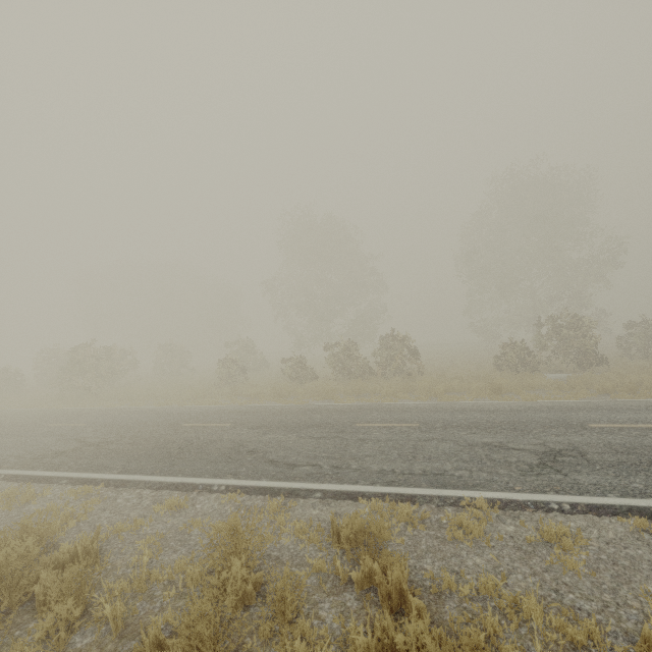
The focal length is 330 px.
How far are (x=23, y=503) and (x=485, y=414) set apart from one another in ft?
37.2

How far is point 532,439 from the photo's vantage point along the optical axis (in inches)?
292

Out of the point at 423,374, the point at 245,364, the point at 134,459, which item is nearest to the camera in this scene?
the point at 134,459

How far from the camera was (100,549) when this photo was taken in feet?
15.7

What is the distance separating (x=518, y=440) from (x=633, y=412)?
4526 millimetres

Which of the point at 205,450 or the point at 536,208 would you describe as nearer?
the point at 205,450

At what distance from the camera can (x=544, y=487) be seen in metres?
5.41

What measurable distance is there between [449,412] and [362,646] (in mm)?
8444

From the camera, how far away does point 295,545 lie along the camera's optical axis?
15.1ft

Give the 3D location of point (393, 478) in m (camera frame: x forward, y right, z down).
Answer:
(6.09, 1.27, 2.85)

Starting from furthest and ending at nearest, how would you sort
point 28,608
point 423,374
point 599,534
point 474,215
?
point 474,215 → point 423,374 → point 599,534 → point 28,608

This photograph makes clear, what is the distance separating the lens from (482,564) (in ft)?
13.1

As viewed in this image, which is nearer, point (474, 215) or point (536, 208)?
point (536, 208)

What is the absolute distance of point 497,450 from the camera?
6.93m

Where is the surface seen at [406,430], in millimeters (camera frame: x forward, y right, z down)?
(8680, 2156, 2780)

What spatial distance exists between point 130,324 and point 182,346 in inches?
1282

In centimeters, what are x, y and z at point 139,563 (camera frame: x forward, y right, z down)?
(441, -253, 322)

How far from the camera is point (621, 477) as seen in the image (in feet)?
18.1

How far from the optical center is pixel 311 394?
16.3 meters

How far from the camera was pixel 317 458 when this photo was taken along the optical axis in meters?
7.21

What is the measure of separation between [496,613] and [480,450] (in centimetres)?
425

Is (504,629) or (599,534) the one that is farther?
(599,534)
